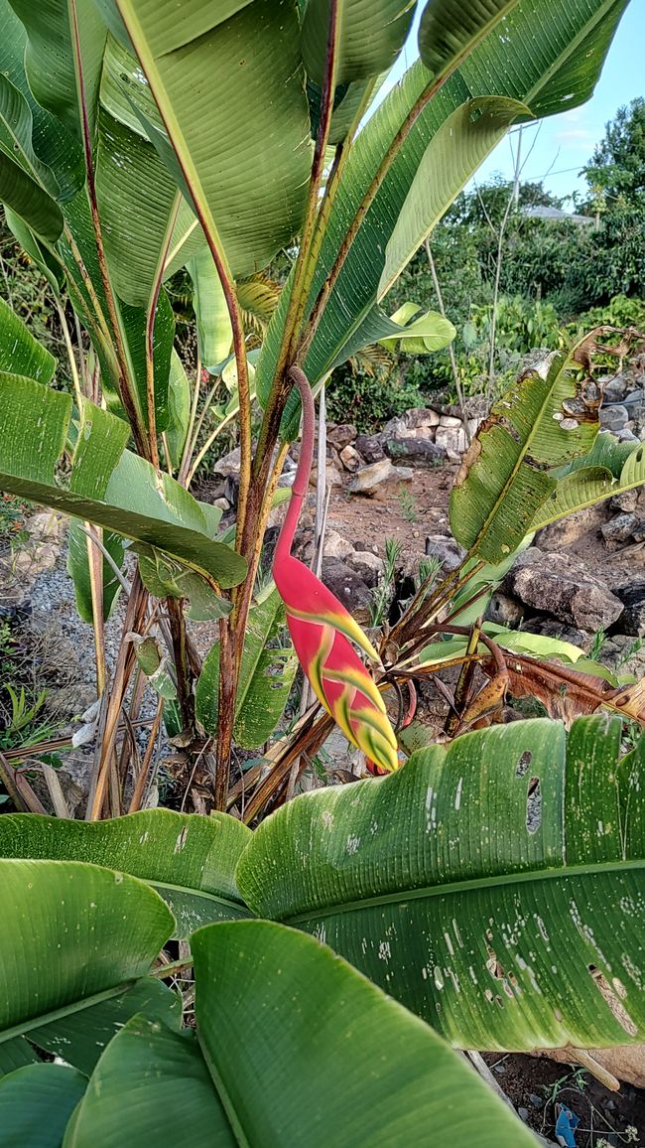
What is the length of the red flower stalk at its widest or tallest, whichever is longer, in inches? 17.7 in
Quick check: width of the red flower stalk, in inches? 2.9 in
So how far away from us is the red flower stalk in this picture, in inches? 33.4 in
